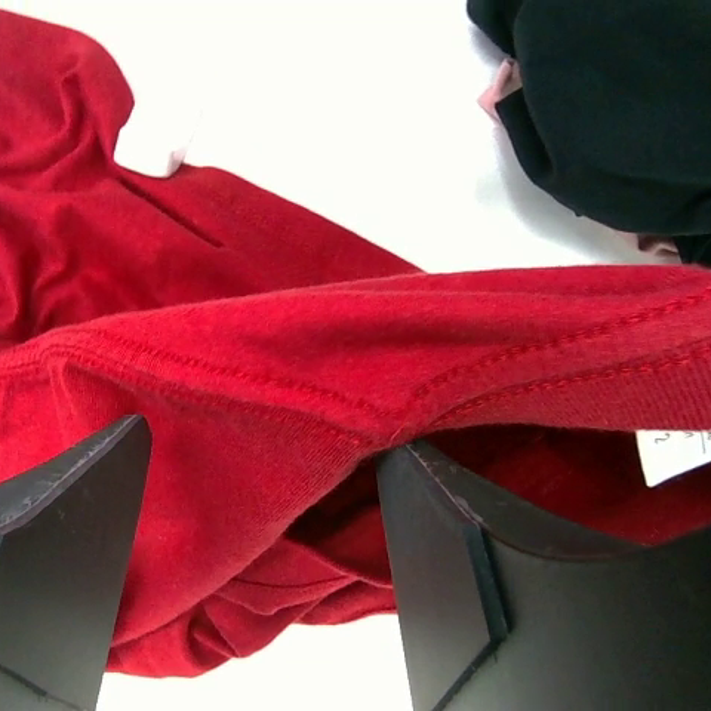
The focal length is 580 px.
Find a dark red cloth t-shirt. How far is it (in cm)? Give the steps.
Pixel: (17, 292)
Edges: (133, 671), (302, 211)
Span in the image = √((302 − 133)² + (671 − 211)²) = 490 px
Real span ≈ 22.9 cm
Depth = focal length × real span ÷ span in the image = 580 × 22.9 ÷ 490 = 27.1 cm
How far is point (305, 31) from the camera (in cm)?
33.2
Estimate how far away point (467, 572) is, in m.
0.075
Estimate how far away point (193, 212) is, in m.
0.298
